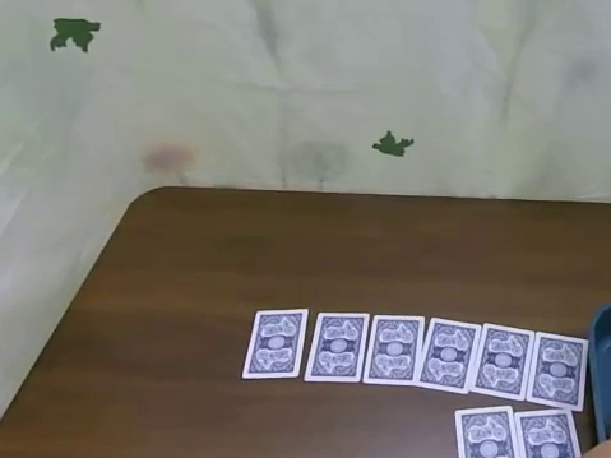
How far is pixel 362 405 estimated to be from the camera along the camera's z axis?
2.071 feet

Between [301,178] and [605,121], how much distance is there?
1.296ft

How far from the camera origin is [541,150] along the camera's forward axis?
69.6cm

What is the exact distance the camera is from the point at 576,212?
758 mm

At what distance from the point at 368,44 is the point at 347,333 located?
34.4 centimetres

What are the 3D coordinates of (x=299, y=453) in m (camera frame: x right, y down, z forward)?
(-0.001, 0.232, 0.608)

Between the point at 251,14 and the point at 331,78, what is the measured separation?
110 millimetres

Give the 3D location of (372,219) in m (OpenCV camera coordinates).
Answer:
(0.089, -0.013, 0.822)

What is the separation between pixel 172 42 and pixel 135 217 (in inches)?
11.82

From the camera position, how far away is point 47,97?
2.281ft

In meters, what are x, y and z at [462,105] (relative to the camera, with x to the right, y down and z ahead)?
(0.174, -0.155, 0.666)

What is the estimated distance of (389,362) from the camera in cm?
65.3

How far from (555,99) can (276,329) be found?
0.417 m

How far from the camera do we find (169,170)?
863 millimetres

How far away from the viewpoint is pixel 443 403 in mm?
613

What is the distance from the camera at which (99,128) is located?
30.26 inches

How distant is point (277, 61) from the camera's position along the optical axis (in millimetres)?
670
